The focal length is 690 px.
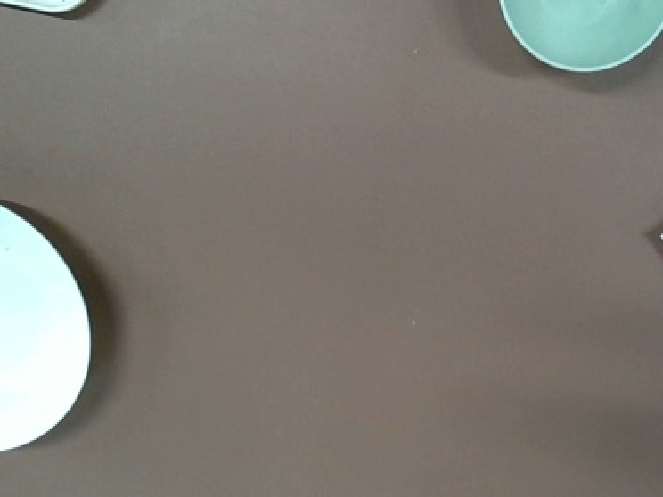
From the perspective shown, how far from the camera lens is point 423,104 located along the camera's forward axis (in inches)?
20.78

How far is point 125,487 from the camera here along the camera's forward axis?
63.5 centimetres

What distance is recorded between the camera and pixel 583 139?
0.511 metres

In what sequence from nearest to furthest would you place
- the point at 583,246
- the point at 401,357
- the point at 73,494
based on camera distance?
the point at 583,246, the point at 401,357, the point at 73,494

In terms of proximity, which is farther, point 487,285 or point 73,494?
point 73,494

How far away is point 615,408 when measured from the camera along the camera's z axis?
544 mm

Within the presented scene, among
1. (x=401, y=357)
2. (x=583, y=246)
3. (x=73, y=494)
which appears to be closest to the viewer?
(x=583, y=246)

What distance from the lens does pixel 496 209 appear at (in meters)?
0.532

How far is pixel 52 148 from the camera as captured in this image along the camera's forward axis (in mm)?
587

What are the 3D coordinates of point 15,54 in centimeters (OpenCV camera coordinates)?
(-24.5, -15.2, 57.7)

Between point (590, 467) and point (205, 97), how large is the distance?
43.8 cm

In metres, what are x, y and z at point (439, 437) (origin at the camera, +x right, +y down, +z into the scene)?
(0.092, 0.161, 0.575)

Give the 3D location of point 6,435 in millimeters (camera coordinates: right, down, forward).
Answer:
(-272, 159, 612)

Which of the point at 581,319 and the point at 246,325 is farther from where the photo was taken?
the point at 246,325

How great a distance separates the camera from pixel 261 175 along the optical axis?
0.561 m

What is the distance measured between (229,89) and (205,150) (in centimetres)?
5.1

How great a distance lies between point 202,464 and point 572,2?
1.590 feet

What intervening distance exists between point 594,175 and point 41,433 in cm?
49.7

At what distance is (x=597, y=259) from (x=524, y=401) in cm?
13.3

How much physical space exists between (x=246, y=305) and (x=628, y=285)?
12.23 inches

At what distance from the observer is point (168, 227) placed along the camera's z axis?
58.3cm

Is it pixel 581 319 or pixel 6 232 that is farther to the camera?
pixel 6 232

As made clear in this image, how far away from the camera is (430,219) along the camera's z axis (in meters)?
0.543
